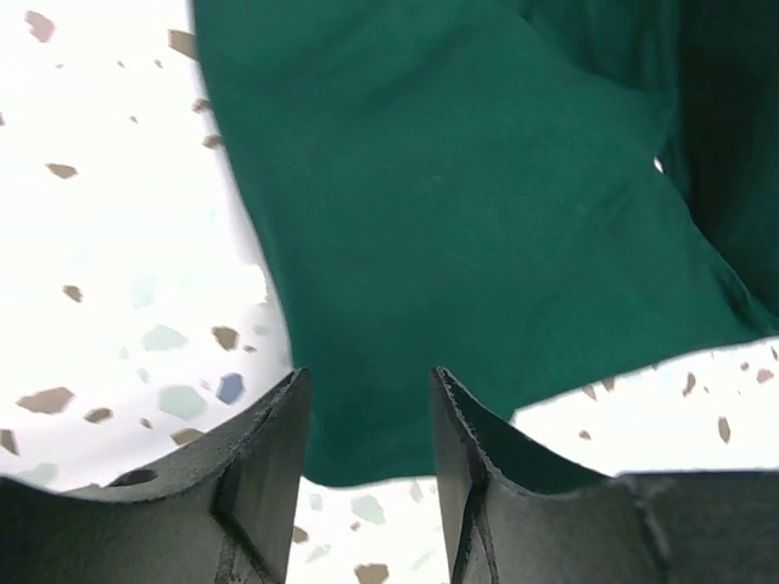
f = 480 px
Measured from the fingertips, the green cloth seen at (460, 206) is 13.6 cm away.
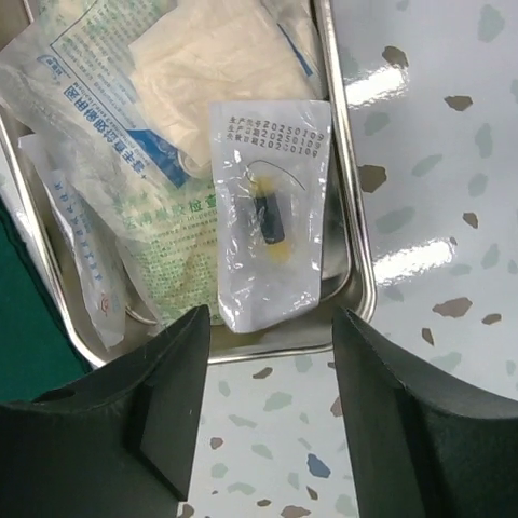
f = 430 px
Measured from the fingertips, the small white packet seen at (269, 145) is 8.1 cm away.
